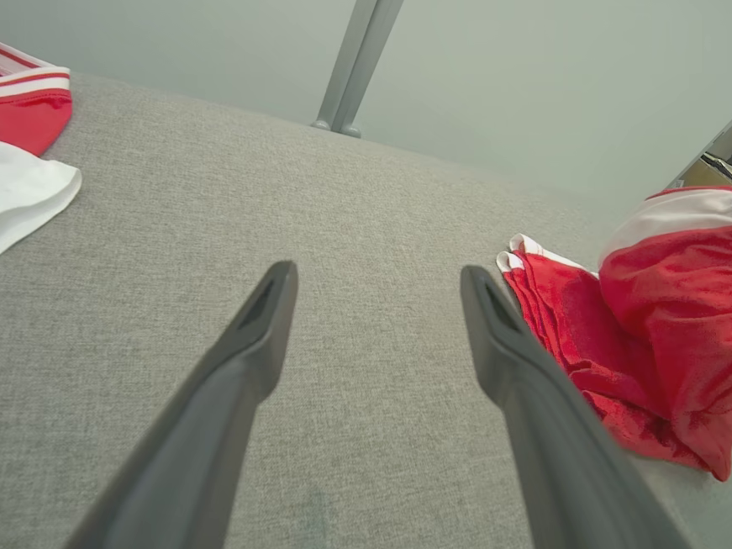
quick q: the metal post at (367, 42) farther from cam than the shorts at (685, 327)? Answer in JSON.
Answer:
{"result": true}
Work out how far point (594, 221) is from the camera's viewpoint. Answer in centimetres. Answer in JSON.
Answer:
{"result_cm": 49.9}
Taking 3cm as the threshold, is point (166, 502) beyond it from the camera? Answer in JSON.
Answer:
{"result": true}
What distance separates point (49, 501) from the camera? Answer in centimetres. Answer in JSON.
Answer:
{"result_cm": 12.8}
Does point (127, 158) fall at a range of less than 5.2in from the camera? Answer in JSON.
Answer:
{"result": false}
